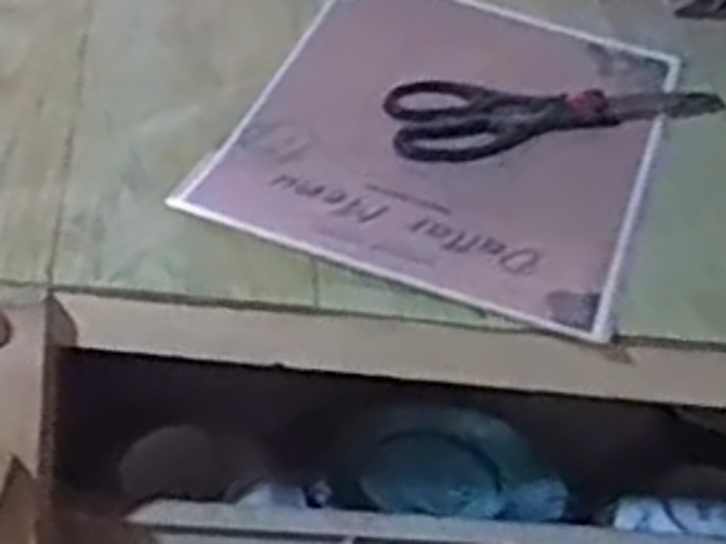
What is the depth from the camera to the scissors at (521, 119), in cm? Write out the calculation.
Opposite edges: (382, 108), (722, 108)
Actual size parallel to the image plane ≈ 19.4 cm
Size in the image = 722 - 382 = 340 px
Focal length ≈ 1480 px
Depth = focal length · actual size / size in the image = 1480 · 19.4 / 340 = 84.4 cm
